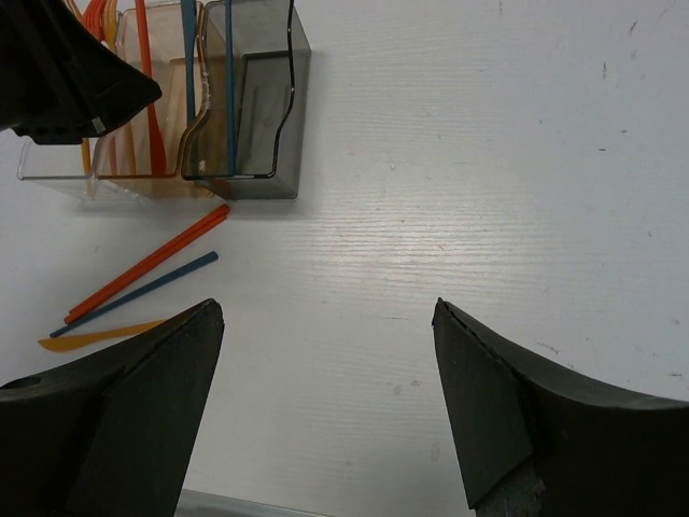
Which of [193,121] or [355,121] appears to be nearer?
[193,121]

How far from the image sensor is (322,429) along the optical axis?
33.6 centimetres

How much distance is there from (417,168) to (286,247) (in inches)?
5.14

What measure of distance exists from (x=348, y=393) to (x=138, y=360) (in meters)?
0.264

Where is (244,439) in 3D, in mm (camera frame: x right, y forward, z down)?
(-83, 348, 145)

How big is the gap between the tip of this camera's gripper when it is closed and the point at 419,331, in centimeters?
19.8

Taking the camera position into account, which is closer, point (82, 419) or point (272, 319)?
point (82, 419)

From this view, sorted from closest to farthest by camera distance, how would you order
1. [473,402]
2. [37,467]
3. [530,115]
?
[37,467]
[473,402]
[530,115]

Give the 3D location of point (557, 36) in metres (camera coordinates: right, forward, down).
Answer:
(0.179, 0.352, -0.193)

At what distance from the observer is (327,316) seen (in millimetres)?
352

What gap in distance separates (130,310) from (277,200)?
0.173m

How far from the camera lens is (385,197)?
359 millimetres

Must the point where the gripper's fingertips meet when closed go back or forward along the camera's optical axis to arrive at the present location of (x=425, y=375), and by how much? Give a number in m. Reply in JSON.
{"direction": "forward", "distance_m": 0.177}

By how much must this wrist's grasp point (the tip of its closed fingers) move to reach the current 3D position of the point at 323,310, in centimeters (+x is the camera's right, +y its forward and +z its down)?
(-1.2, 20.4, 2.1)

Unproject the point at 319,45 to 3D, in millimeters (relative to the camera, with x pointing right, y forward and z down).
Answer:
(-24, 399, -209)

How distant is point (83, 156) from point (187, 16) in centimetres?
17.0

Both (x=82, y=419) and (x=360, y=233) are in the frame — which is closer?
(x=82, y=419)

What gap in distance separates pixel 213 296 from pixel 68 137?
0.539 ft

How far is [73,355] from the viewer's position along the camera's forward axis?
39.8 centimetres

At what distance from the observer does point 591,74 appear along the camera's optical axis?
1.116 ft

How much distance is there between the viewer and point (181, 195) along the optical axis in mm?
391

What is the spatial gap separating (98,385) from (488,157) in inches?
13.16

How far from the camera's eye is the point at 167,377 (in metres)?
0.103

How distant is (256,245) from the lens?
1.236 feet

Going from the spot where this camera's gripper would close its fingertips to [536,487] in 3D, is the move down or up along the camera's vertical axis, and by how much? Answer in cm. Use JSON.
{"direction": "down", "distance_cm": 2.2}

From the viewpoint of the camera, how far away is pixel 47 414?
0.062 metres

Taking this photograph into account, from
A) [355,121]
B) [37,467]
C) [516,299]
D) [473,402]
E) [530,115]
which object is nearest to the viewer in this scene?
[37,467]
